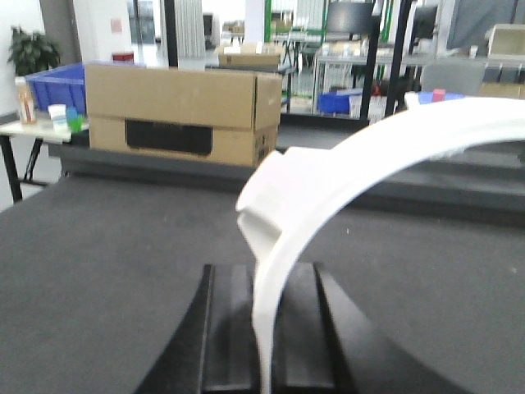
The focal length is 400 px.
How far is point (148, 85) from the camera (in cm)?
104.5
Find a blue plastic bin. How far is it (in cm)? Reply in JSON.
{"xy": [59, 85], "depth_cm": 175.8}
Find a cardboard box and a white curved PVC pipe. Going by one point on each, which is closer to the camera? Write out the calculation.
Cardboard box: pixel (219, 116), depth ≈ 102.0 cm
White curved PVC pipe: pixel (299, 188), depth ≈ 9.1 cm
Comparison: 9.1 < 102.0
Closer to the camera: white curved PVC pipe
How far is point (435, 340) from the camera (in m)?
0.59
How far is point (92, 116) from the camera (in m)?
1.10
